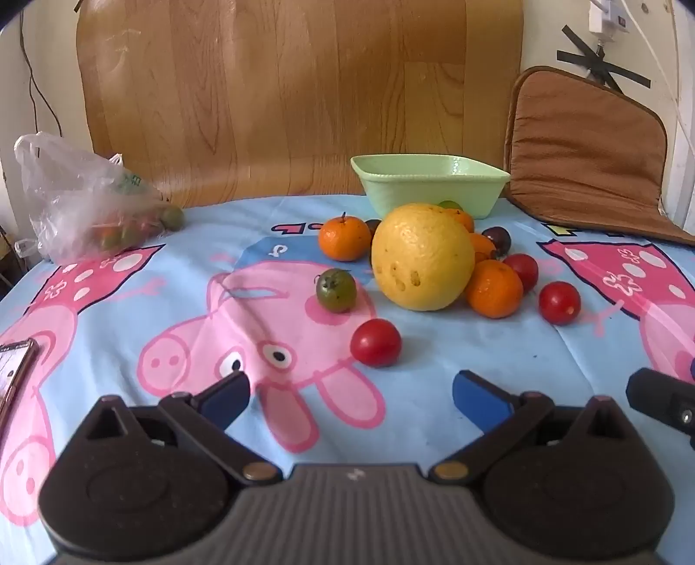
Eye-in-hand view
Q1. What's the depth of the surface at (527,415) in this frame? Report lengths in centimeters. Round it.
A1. 8 centimeters

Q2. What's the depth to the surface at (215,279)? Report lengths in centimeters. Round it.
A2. 24 centimeters

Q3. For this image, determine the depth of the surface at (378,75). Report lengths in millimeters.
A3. 370 millimeters

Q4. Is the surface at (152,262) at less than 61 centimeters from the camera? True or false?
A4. true

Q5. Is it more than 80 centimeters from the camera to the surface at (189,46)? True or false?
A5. false

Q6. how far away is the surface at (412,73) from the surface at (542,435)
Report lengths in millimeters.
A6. 454 millimeters

